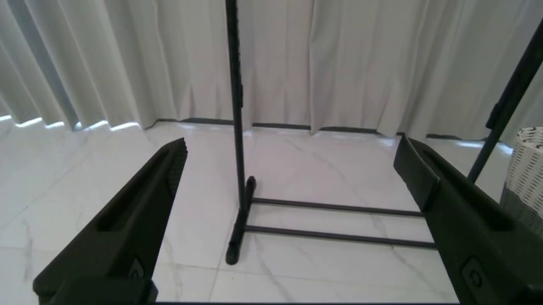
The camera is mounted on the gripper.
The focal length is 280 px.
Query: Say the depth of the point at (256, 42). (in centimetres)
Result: Around 137.4 cm.
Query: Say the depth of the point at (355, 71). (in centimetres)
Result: Around 139.9 cm.
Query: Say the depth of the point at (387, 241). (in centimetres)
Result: Around 94.8 cm.
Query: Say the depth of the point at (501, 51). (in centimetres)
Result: Around 121.9 cm.
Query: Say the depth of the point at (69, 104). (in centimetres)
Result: Around 149.3 cm.
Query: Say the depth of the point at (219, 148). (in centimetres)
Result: Around 141.5 cm.
